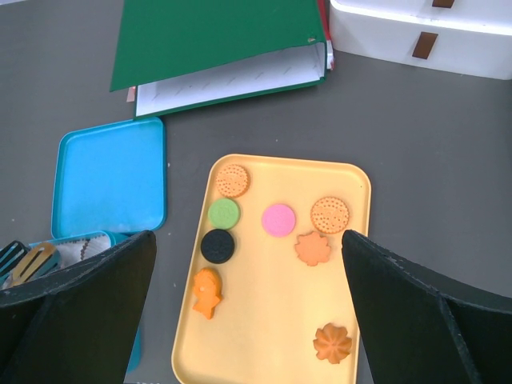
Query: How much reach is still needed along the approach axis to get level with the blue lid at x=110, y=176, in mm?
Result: About 258 mm
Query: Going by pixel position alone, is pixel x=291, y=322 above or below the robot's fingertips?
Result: Below
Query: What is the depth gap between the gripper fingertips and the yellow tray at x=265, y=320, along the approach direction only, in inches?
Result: About 2.0 in
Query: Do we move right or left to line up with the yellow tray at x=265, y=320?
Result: Right
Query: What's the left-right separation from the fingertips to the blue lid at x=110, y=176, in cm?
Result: Left by 22.5 cm
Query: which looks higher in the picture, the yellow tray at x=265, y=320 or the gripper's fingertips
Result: The gripper's fingertips
